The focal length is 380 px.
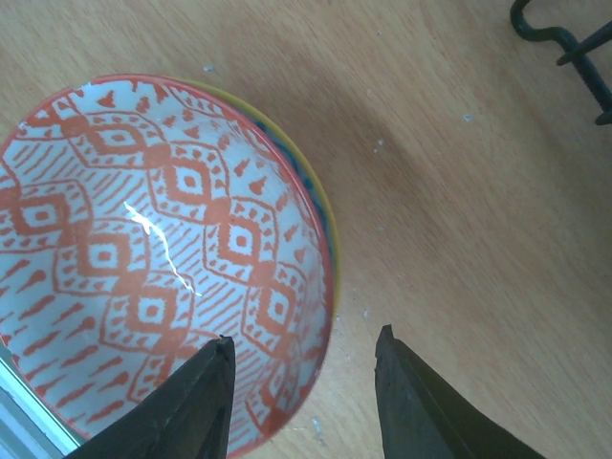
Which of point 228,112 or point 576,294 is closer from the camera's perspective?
point 228,112

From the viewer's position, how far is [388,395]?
0.081 meters

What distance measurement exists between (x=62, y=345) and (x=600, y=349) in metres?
0.229

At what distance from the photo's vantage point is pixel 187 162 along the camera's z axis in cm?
13.9

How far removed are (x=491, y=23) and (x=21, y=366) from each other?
0.718 ft

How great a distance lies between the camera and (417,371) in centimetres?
7.1

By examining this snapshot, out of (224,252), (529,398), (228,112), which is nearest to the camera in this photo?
(228,112)

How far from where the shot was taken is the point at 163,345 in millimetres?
151

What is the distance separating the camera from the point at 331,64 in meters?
0.161

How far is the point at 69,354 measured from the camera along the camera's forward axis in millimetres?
134

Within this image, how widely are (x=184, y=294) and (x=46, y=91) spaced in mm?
114

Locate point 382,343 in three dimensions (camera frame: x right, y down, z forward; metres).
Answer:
(0.019, 0.028, 0.090)

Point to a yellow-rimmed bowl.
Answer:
(332,240)

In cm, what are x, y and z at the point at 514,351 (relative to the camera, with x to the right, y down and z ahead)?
(10.0, 5.9, 17.7)

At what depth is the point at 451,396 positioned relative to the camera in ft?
0.205

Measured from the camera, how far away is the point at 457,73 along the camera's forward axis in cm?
15.8

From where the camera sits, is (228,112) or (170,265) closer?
(228,112)

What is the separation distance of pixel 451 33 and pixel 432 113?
33 mm
